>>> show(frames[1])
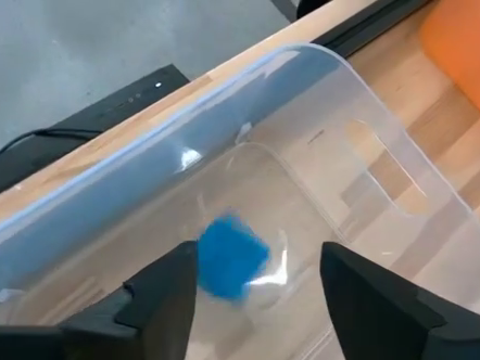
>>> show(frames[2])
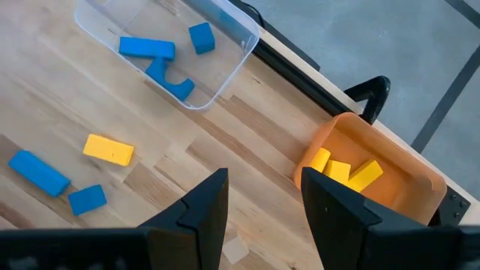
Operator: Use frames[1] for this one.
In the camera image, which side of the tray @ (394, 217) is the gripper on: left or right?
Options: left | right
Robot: left
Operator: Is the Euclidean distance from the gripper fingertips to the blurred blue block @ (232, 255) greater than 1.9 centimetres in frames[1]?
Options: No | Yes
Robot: Yes
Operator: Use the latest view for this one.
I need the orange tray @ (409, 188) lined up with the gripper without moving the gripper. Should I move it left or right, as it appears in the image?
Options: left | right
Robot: left
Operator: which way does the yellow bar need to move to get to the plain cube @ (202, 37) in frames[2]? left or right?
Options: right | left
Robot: right
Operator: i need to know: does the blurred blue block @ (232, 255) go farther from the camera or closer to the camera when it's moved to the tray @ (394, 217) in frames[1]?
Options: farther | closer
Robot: farther
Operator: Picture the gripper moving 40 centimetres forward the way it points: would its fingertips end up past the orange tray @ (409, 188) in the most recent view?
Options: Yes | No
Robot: Yes
